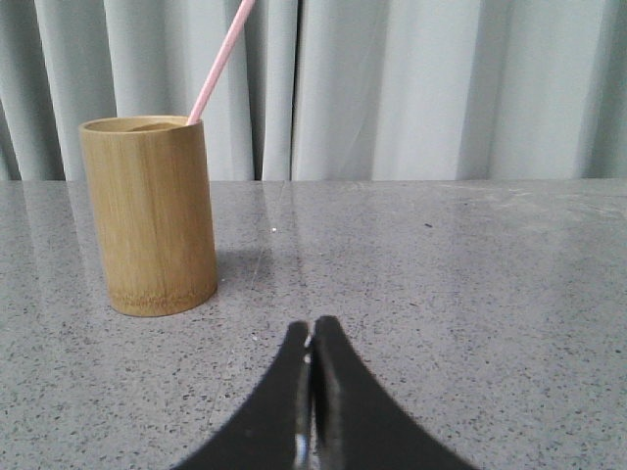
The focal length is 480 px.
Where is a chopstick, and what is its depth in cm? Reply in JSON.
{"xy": [220, 61], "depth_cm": 32.7}
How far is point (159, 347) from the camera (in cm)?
30.3
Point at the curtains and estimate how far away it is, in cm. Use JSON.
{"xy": [411, 88], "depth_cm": 67.1}
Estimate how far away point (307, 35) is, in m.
0.63
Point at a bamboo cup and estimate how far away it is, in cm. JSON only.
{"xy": [150, 216], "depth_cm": 31.3}
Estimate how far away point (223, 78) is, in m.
0.65
